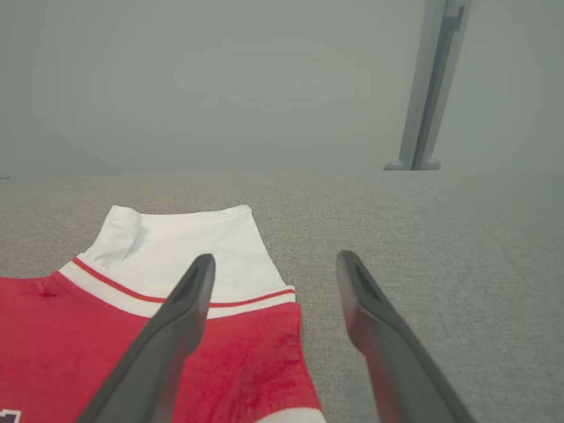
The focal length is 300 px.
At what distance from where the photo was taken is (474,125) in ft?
1.885

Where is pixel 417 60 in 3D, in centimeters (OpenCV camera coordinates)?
(23.3, -26.0, 52.3)

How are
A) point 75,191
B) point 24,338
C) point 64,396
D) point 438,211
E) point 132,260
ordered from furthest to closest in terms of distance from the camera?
1. point 75,191
2. point 438,211
3. point 132,260
4. point 24,338
5. point 64,396

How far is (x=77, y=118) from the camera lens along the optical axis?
58.5 cm

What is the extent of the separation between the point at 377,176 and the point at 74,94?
1.902 ft

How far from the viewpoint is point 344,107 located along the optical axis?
0.576m

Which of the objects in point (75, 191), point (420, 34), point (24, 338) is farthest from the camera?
point (420, 34)

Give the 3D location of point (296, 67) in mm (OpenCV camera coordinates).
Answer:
(25, -255, 533)

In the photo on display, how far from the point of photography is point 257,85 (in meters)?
0.552

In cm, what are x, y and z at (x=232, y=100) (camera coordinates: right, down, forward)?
(-9.5, -21.0, 56.7)

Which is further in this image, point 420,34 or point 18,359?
point 420,34

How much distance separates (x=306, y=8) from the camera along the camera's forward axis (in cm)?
48.1

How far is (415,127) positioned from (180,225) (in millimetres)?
516

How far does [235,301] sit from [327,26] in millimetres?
487

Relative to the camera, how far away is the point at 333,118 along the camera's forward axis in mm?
589

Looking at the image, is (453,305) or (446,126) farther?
(446,126)

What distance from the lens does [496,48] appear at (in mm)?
494

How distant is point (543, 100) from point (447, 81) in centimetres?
17.3

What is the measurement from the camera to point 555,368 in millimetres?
159

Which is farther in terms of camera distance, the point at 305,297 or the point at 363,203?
the point at 363,203

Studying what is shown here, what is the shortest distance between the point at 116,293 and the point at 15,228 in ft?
0.544

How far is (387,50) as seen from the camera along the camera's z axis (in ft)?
1.697

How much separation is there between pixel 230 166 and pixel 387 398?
2.027 ft
